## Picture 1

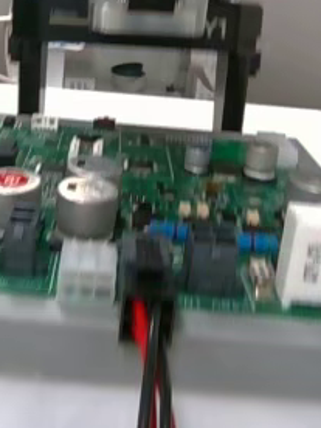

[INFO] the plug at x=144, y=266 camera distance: 15.3 cm
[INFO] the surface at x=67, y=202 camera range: 17.6 cm
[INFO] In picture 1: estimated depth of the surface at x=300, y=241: 16.2 cm
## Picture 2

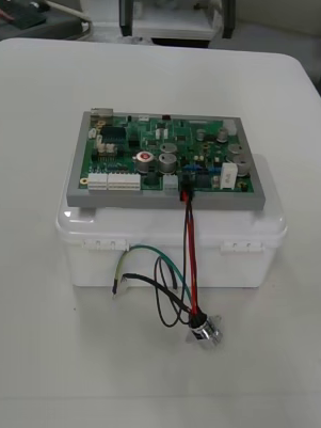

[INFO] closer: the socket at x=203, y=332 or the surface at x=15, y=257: The socket at x=203, y=332
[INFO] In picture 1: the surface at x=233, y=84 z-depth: 29.3 cm
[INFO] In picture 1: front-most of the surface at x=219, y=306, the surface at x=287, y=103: The surface at x=219, y=306
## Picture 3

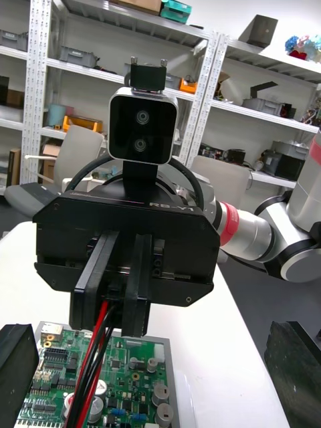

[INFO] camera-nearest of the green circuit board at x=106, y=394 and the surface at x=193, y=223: The surface at x=193, y=223
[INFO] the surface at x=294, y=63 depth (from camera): 228.6 cm
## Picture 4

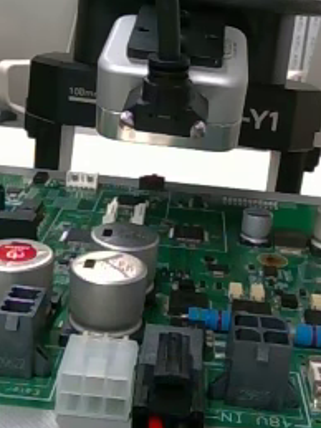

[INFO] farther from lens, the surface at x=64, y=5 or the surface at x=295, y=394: The surface at x=64, y=5
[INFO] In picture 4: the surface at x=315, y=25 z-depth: 234.8 cm
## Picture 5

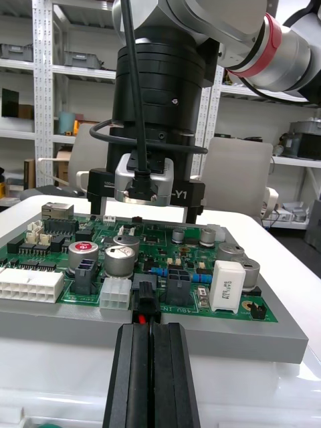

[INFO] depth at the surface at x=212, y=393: 13.4 cm
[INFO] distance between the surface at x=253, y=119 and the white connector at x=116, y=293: 311.1 cm
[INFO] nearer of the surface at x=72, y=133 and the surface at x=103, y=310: The surface at x=103, y=310
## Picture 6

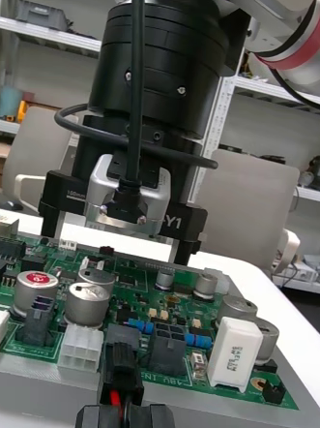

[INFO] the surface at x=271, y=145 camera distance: 304.7 cm
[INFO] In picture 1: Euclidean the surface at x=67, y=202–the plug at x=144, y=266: 3.6 cm
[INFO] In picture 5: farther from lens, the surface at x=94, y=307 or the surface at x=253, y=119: The surface at x=253, y=119
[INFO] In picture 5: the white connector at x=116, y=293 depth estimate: 13.2 cm
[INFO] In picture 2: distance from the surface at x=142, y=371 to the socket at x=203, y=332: 7.7 cm
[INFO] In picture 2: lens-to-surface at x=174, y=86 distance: 93.7 cm
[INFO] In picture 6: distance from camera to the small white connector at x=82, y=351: 13.1 cm
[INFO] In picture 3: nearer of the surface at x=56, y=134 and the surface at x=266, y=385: The surface at x=266, y=385
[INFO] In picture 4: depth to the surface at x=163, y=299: 17.3 cm
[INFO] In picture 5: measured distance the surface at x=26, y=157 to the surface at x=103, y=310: 292.5 cm
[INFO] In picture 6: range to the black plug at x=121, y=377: 11.5 cm
